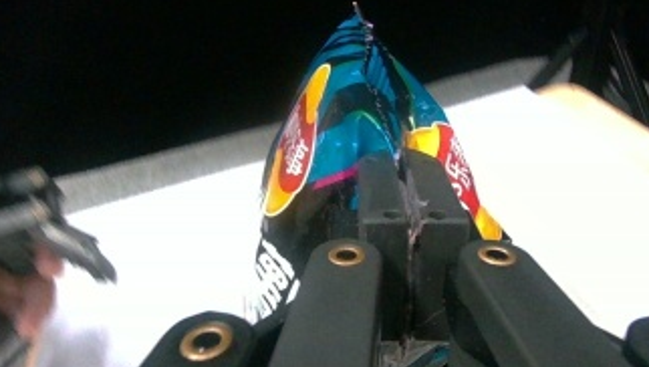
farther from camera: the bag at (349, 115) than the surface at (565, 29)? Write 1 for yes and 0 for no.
0
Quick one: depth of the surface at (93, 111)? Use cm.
Approximately 104.7 centimeters.
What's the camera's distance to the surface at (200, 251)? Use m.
It's 0.380 meters away.
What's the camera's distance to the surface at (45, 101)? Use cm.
Approximately 100.2 centimeters.
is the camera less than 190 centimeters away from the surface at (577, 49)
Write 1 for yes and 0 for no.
1
